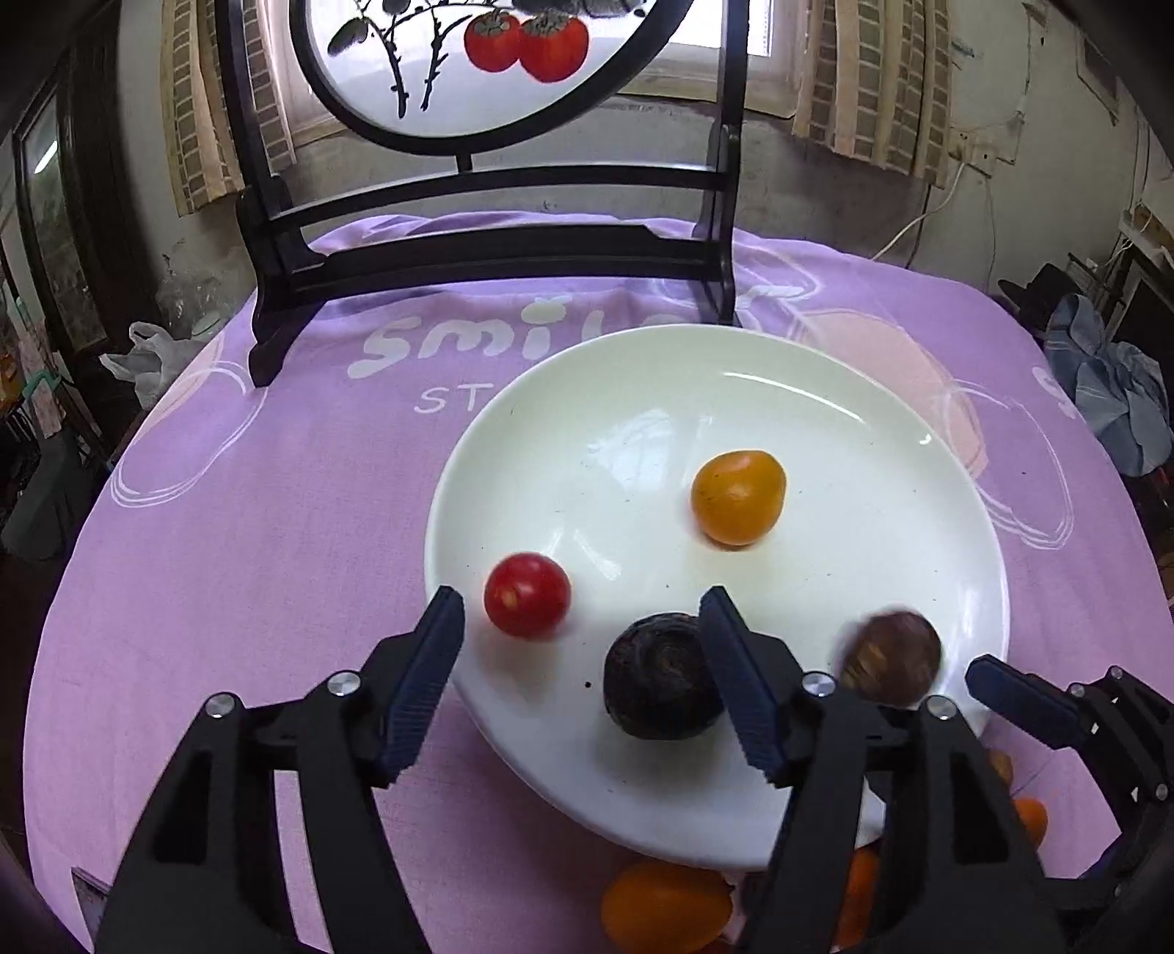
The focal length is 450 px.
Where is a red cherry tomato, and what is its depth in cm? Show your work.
Position in the image: (526, 594)
Edge pixels: (488, 576), (565, 614)
Size in the image = √((565 - 488)² + (614 - 576)²) = 86 px
Physical size ≈ 2.9 cm
Depth = focal length × physical size / size in the image = 450 × 2.9 / 86 = 15.2 cm
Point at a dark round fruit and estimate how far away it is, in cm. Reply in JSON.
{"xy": [660, 674], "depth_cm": 12.8}
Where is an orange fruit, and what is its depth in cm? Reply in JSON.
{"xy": [737, 498], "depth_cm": 16.1}
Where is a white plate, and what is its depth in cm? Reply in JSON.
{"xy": [843, 412], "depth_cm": 22.2}
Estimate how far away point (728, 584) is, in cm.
17.5
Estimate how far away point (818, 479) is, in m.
0.21
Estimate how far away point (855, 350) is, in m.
0.27
